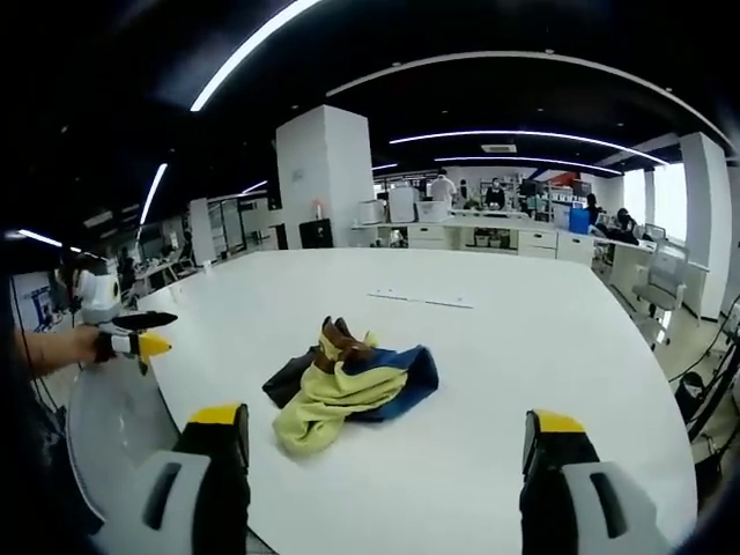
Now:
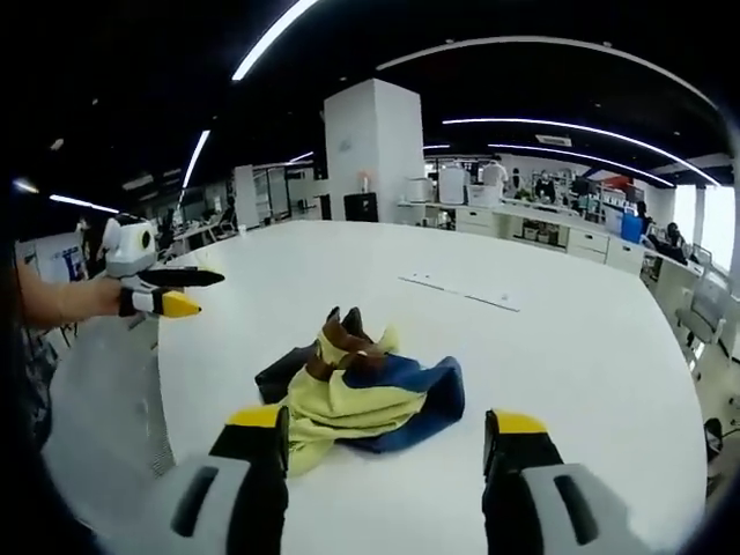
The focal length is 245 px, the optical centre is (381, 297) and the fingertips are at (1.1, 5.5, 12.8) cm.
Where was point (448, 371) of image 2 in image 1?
[420, 352]
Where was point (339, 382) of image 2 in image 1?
[340, 371]
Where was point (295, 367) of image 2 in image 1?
[298, 371]
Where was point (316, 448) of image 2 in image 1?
[332, 424]
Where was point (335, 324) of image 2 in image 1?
[331, 328]
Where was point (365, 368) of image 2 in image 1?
[358, 360]
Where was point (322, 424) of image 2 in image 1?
[333, 405]
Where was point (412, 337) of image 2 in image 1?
[386, 338]
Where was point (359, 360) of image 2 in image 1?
[352, 354]
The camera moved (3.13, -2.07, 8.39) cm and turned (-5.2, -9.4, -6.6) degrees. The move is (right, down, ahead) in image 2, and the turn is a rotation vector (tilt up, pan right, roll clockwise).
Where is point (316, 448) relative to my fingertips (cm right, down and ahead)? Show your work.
In image 1: (332, 424)
Lens distortion: too large to triangulate
Depth by eye ≈ 19.8 cm
Right of the camera ≈ -6.3 cm
Down from the camera ≈ 14.5 cm
From the fingertips = (right, down, depth) - fingertips = (-6.3, 14.5, 19.8) - (1.1, 5.5, 12.8) = (-7.4, 9.0, 7.0) cm
Is that point where the fingertips would close? no
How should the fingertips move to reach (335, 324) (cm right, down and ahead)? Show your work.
In image 1: (331, 328)
Lens distortion: small
Without the rotation = (331, 328) rotated by (5.2, 9.4, 6.6) degrees = (370, 302)
Shift in x = 370 - 335 = 35 px
Pixels from centre = 370 - 381 = -11 px
Depth = (focal length * move right - pixels from centre * move ahead) / shift = (245 * 3.13 - (-11) * 8.39) / 35 = (766.85 - (-92.29)) / 35 = 859.14 / 35 = 24.5 cm
Right of the camera = (x - centre x) * depth / focal length = (335 - 381) * 24.5 / 245 = -4.6 cm
Down from the camera = (y - centre y) * depth / focal length = (324 - 297) * 24.5 / 245 = 2.7 cm
From the fingertips = (right, down, depth) - fingertips = (-4.6, 2.7, 24.5) - (1.1, 5.5, 12.8) = (-5.7, -2.8, 11.7) cm
Is that point where the fingertips would close? no
